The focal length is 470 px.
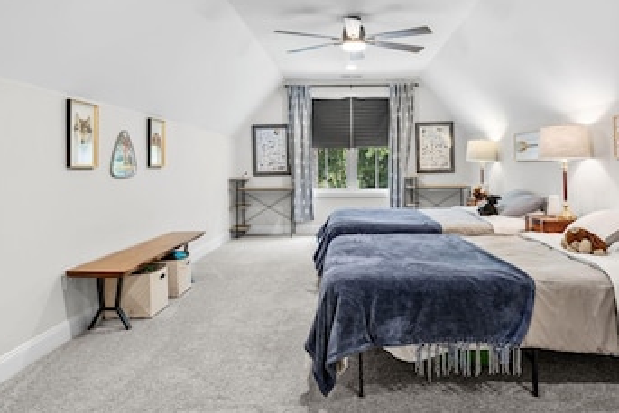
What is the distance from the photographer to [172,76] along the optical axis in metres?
4.64

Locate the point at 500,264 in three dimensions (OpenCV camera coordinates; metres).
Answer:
(1.15, 0.33, 2.72)

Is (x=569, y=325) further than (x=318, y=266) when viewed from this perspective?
No

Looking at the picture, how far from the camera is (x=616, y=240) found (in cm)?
302

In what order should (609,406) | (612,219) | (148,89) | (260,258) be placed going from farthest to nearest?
(260,258), (148,89), (612,219), (609,406)

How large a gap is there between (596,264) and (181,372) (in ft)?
8.19

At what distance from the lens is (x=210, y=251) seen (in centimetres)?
680

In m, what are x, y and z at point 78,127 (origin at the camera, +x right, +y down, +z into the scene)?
(-1.69, -0.61, 3.61)

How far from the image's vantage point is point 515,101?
5.31 meters

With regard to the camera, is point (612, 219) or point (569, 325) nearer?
point (569, 325)

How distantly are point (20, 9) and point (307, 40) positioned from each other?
3.50 m

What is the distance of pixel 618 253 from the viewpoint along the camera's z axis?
2835 mm

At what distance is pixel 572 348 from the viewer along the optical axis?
7.59 ft

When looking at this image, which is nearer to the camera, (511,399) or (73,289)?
(511,399)

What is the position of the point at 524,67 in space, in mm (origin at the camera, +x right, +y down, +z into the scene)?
(2161, -1398, 4410)

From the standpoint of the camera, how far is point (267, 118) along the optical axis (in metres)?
8.08

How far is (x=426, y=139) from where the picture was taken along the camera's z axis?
7.89 meters

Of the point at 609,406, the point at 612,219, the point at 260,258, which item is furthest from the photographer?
the point at 260,258

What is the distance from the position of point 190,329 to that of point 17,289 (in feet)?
3.82

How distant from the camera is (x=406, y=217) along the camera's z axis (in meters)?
4.97

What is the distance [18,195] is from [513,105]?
16.5ft

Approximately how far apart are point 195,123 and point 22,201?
10.8 ft

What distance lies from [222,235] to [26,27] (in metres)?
5.05
